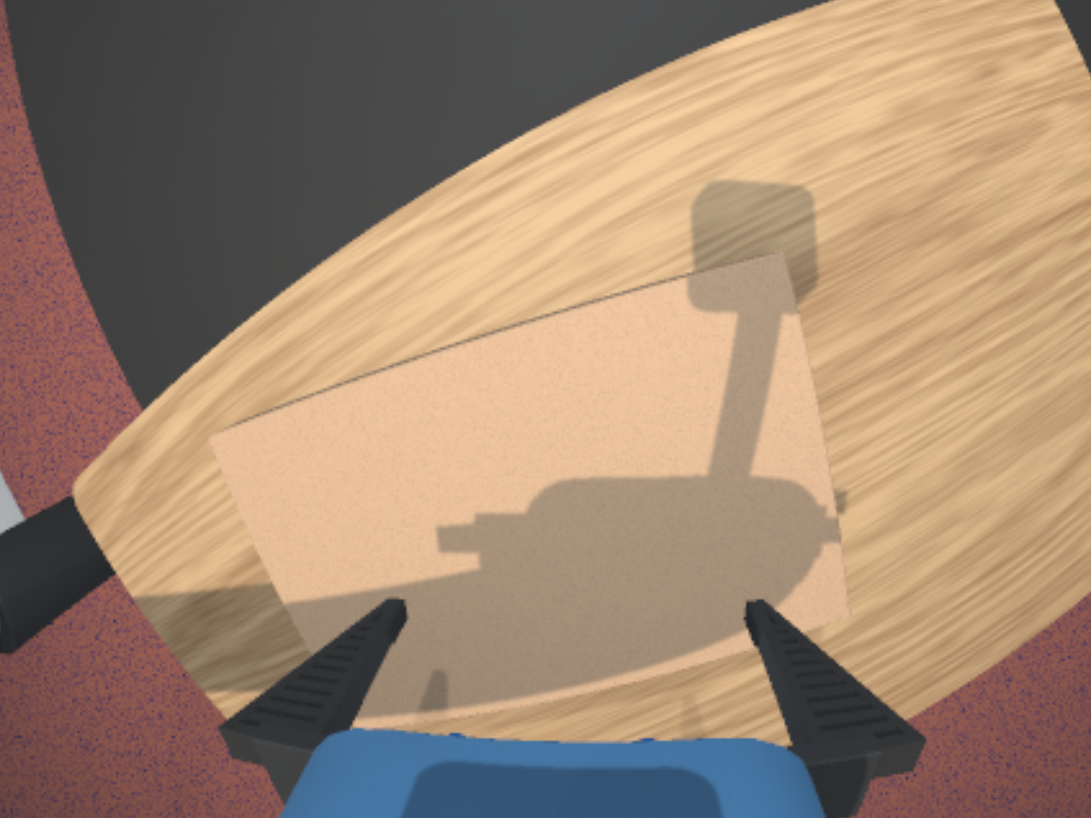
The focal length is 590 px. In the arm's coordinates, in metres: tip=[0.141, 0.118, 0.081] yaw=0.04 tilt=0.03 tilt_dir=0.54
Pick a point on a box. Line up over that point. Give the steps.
Box: pixel (557, 497)
Where the gripper would land: (577, 526)
Gap right in the image ≈ -0.008 m
Gap up in the image ≈ 0.012 m
Image right, in the arm's axes = (cos(yaw), sin(yaw)) = (cos(0.04), sin(0.04)) = (0.999, 0.040)
Image up, in the arm's axes = (-sin(yaw), cos(yaw)) = (-0.040, 0.999)
Move = gap right * image right + gap up * image up = -0.008 * (0.999, 0.040) + 0.012 * (-0.040, 0.999) = (-0.008, 0.012) m
Target = tip + move = (0.141, 0.118) + (-0.008, 0.012) = (0.133, 0.130) m
Distance to move = sqrt((-0.008)^2 + 0.012^2) = 0.014 m
Lined up to begin with (within 0.02 m)? 0.014 < 0.02, so yes
